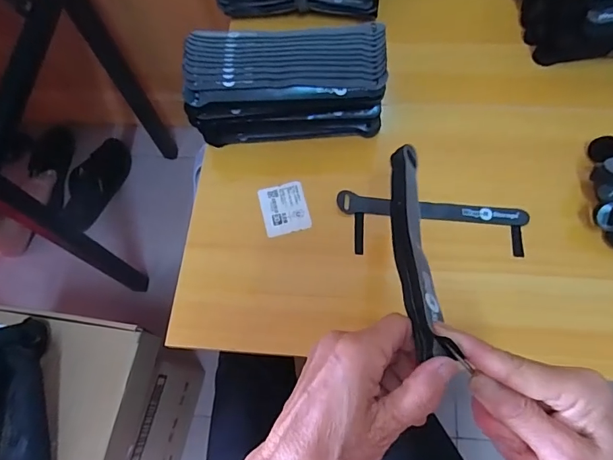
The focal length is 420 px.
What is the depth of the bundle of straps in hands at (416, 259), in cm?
29.9
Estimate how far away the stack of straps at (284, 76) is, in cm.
46.1
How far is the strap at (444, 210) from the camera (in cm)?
45.4
